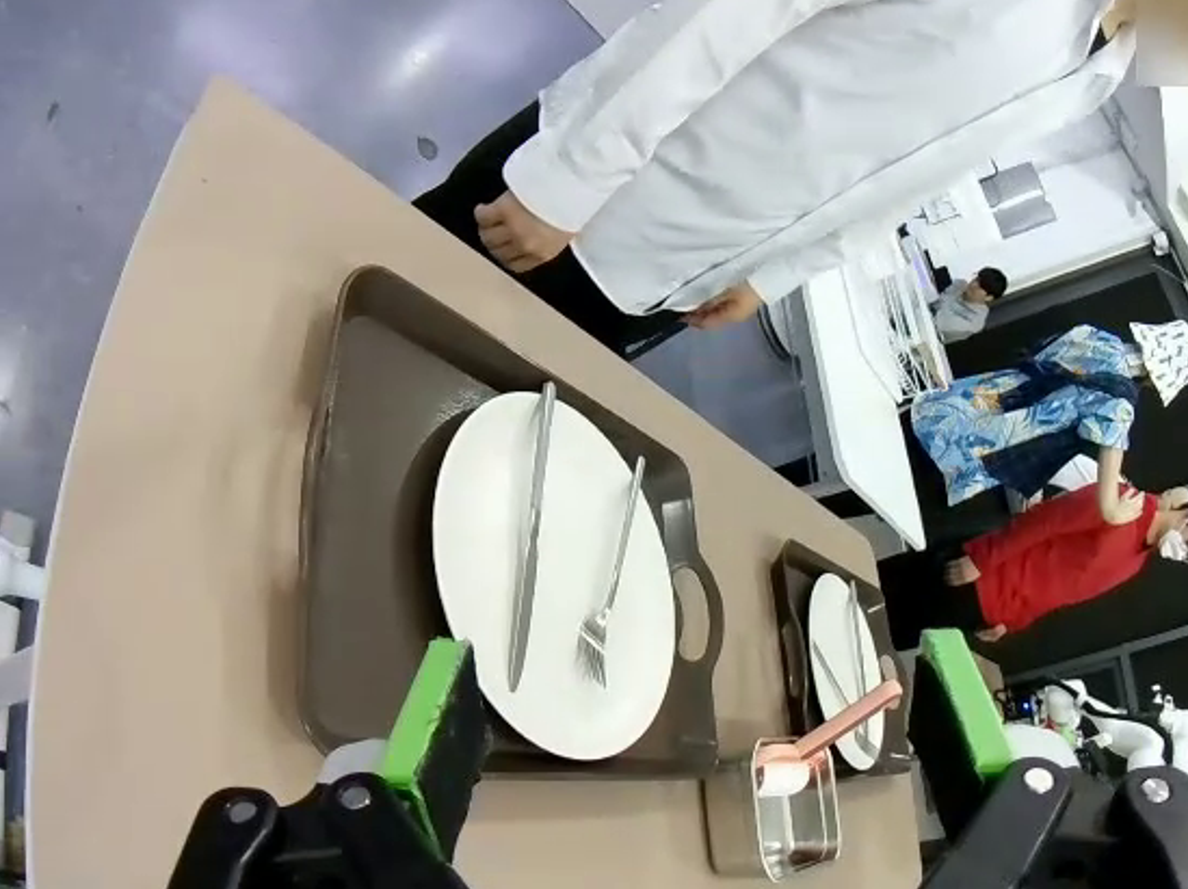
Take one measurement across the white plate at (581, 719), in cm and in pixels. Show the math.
Real size ≈ 25.1 cm
Opposite edges: (507, 394), (598, 757)
Size in the image = √((598 − 507)² + (757 − 394)²) = 374 px
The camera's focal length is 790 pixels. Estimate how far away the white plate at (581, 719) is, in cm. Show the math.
Distance from the camera = focal length × real size / size in the image = 790 × 25.1 / 374 = 53.0 cm
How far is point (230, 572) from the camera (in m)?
0.325
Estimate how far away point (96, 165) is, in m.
1.003
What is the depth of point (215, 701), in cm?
29.4
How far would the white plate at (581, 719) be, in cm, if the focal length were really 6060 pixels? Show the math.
Distance from the camera = focal length × real size / size in the image = 6060 × 25.1 / 374 = 406.7 cm
